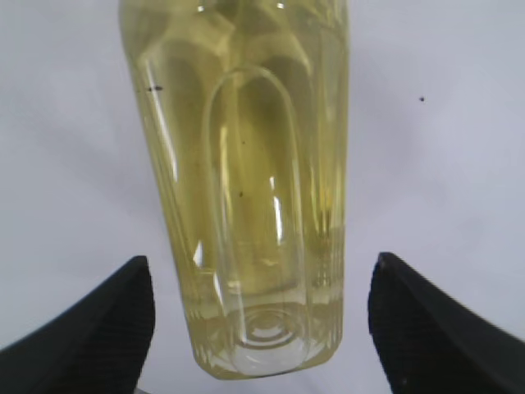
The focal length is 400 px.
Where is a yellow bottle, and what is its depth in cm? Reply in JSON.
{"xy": [241, 80], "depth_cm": 14.9}
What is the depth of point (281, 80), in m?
0.152
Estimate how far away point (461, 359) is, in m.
0.070
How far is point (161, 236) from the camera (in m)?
0.187
